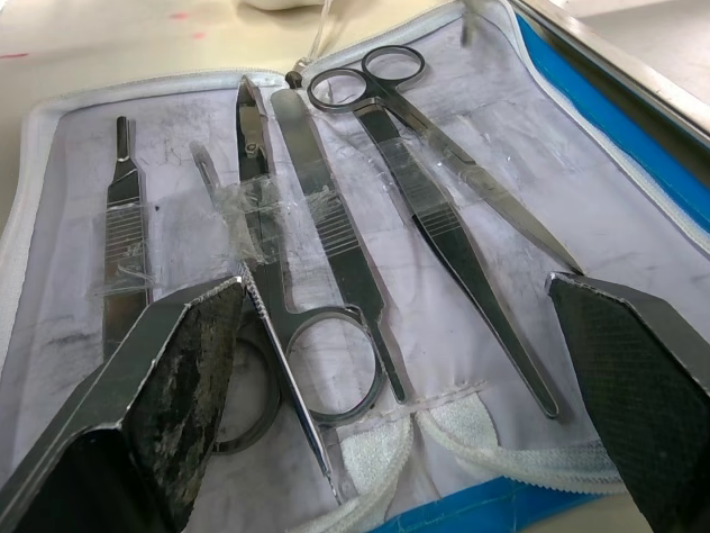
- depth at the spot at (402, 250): 4.6 inches.
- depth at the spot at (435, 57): 6.7 inches.
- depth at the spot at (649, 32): 6.9 inches.
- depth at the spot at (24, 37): 9.1 inches.
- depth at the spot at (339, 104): 6.3 inches.
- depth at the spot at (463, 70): 6.5 inches.
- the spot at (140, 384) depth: 2.3 inches.
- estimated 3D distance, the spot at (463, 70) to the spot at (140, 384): 6.1 inches.
